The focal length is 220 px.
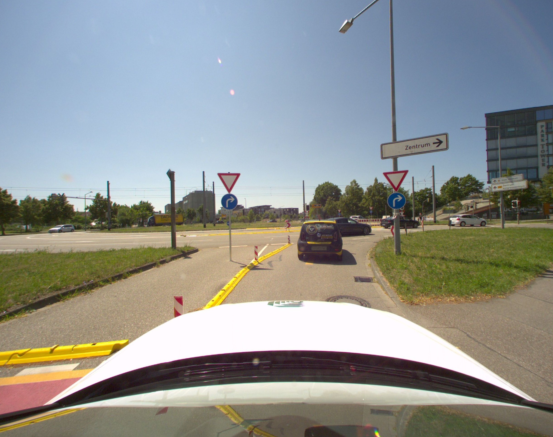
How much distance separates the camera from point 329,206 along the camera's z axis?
244ft

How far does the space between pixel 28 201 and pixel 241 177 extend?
76.5 m

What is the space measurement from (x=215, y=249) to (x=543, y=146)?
287 ft

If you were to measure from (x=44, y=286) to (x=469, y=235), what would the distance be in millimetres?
20047

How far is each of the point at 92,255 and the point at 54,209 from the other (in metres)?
65.7

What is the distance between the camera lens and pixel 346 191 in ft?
225

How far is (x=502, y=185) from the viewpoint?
1971cm

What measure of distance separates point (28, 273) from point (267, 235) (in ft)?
46.3

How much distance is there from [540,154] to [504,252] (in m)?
79.7

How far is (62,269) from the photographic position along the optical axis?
6.23 meters

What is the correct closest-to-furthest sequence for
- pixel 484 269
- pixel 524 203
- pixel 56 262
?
pixel 484 269 < pixel 56 262 < pixel 524 203

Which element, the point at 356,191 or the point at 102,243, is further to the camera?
the point at 356,191

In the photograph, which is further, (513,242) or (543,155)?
(543,155)

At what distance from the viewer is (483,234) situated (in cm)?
1474

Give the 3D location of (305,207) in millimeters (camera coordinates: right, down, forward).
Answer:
(4713, -1858, 35473)

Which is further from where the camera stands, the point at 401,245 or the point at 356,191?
the point at 356,191

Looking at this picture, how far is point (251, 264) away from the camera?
7.13 metres

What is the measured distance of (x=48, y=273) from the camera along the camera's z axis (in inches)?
241

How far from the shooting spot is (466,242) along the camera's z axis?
10075mm

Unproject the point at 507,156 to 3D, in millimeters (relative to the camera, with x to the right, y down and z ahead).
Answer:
(62820, -16665, 57621)

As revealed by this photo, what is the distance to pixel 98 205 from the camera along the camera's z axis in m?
62.3

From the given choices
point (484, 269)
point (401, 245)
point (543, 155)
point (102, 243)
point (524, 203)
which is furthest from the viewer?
point (543, 155)

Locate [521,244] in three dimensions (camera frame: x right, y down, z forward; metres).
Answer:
(10.71, 1.11, 9.26)
